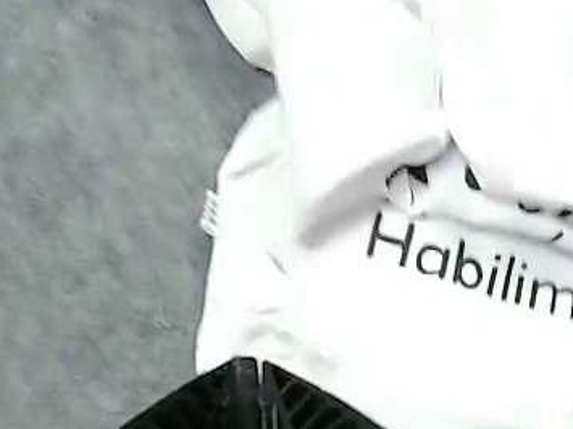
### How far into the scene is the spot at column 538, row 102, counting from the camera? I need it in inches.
About 11.3 in

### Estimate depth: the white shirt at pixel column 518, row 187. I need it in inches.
About 10.7 in

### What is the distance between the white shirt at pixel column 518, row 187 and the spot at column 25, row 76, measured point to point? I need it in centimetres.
About 19.3 cm

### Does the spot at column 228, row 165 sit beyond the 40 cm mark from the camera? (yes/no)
No

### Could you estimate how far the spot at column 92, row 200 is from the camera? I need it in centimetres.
About 28.2 cm

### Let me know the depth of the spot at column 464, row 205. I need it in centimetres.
About 28.1 cm

